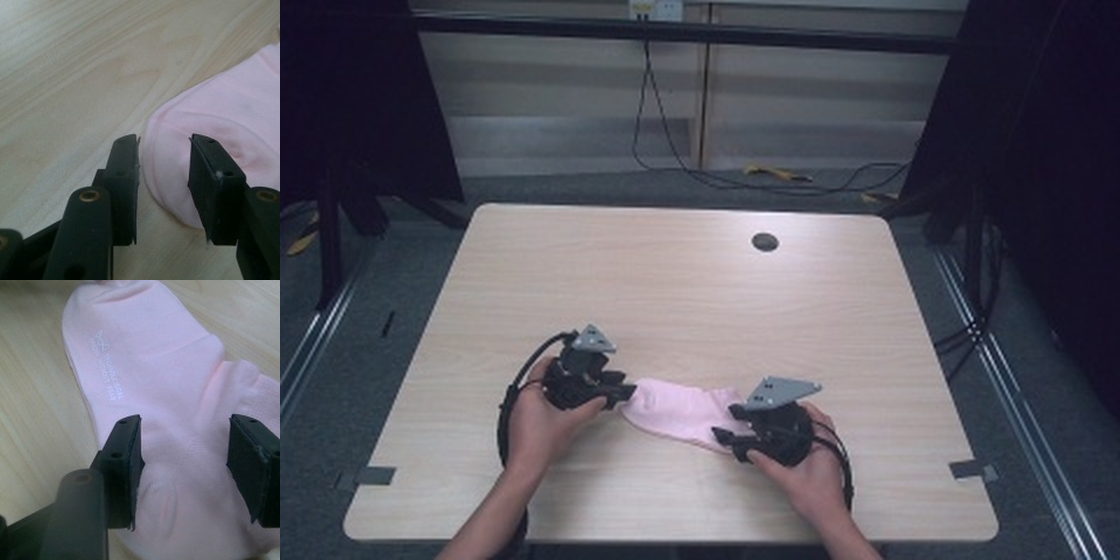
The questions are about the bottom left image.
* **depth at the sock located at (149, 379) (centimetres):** 12.8
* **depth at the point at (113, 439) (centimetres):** 8.1
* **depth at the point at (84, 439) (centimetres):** 12.8
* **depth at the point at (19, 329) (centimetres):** 17.7
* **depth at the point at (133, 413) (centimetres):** 11.4
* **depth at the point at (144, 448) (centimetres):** 10.0
